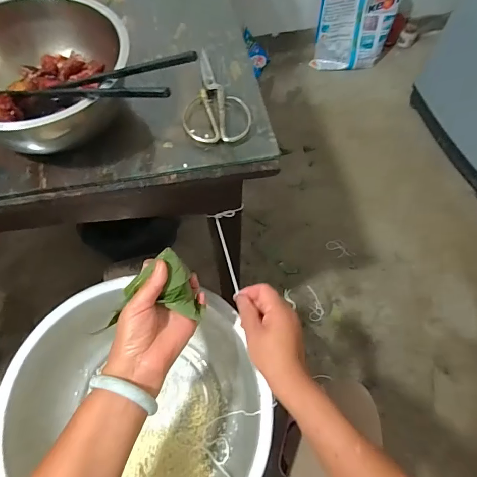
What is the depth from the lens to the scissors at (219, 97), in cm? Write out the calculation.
Edge pixels: (204, 49), (204, 144)
Real span parallel to the image plane ≈ 11.3 cm
Span in the image = 144 − 49 = 95 px
Focal length ≈ 360 px
Depth = focal length × real span / span in the image = 360 × 11.3 / 95 = 42.8 cm
